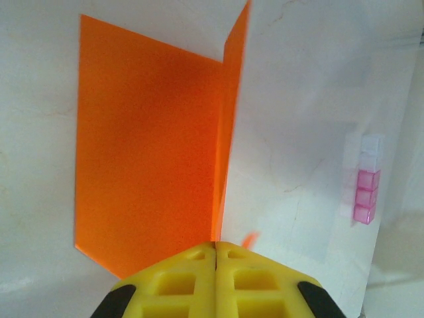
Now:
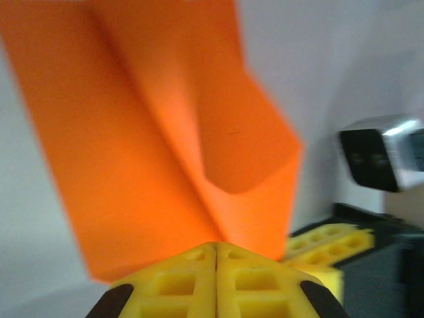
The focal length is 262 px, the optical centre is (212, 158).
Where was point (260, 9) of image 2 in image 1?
[262, 72]
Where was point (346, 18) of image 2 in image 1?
[313, 90]
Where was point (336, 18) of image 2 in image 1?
[307, 89]
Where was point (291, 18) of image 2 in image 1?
[279, 82]
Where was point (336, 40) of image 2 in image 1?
[305, 104]
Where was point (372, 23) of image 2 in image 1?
[329, 98]
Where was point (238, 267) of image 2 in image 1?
on the gripper
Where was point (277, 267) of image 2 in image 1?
on the gripper
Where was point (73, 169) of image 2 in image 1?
[127, 151]
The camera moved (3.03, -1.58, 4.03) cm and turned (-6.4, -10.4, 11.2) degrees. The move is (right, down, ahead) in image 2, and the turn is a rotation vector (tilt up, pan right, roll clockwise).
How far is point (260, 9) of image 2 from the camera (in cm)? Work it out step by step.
Same point in image 1: (262, 72)
Lens distortion: small
Corrected for the turn = (262, 72) rotated by (6.4, 10.4, -11.2) degrees = (294, 19)
Parallax in x = 294 - 260 = 34 px
Pixels from centre = 294 - 212 = 82 px
Depth = (focal length * move right - pixels from centre * move ahead) / parallax = (262 * 3.03 - 82 * 4.03) / 34 = (793.86 - 330.46) / 34 = 463.4 / 34 = 13.6 cm
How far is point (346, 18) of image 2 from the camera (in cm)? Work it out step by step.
Same point in image 1: (313, 90)
Lens distortion: small
Corrected for the turn = (313, 90) rotated by (6.4, 10.4, -11.2) degrees = (357, 24)
Parallax in x = 357 - 346 = 11 px
Pixels from centre = 357 - 212 = 145 px
Depth = (focal length * move right - pixels from centre * move ahead) / parallax = (262 * 3.03 - 145 * 4.03) / 11 = (793.86 - 584.35) / 11 = 209.51 / 11 = 19.0 cm
